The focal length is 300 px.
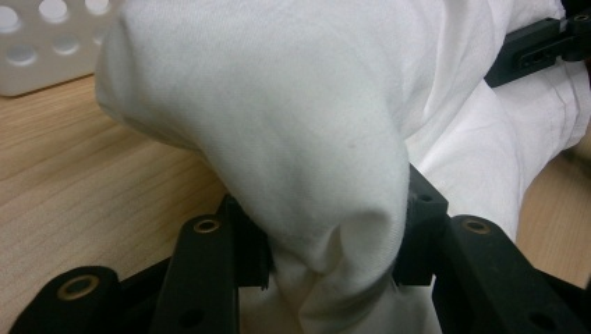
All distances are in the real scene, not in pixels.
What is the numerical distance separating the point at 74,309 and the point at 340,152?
56mm

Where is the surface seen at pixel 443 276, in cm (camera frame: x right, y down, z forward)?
(3.4, 2.5, 7.0)

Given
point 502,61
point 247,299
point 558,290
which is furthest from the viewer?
point 502,61

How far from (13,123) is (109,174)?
0.04 meters

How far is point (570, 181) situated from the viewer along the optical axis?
0.23 metres

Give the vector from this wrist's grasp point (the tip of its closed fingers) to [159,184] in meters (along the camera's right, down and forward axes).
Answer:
(-0.067, 0.000, 0.014)

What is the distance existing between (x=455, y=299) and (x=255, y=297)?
0.05 m

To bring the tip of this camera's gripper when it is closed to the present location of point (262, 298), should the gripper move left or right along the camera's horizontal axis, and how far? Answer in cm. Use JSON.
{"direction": "left", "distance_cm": 1.9}

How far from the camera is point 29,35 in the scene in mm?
108

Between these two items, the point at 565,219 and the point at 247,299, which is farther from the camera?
the point at 565,219

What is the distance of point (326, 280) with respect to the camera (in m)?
0.07

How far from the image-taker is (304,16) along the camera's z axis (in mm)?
65

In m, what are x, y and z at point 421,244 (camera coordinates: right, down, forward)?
(0.032, 0.019, 0.076)

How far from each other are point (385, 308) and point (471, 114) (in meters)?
0.10

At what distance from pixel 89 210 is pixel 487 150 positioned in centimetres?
15.7

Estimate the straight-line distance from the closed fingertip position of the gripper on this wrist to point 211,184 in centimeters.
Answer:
5.2

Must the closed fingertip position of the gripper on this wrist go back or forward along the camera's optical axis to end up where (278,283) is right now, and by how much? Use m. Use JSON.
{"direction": "back", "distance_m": 0.026}

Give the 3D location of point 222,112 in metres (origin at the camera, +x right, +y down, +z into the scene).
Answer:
(-0.016, -0.012, 0.064)

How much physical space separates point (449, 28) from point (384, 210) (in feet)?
0.24

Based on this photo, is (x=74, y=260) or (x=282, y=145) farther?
(x=74, y=260)

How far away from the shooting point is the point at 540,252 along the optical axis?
0.18m

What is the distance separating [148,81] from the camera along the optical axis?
0.210 ft

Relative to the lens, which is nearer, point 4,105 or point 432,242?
point 432,242

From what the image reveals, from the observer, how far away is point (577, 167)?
0.24 metres

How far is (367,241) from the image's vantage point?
2.58 inches

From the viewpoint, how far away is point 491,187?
109 millimetres

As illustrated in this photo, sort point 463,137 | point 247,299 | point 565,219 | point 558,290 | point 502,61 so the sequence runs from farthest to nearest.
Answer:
point 565,219 → point 502,61 → point 463,137 → point 247,299 → point 558,290
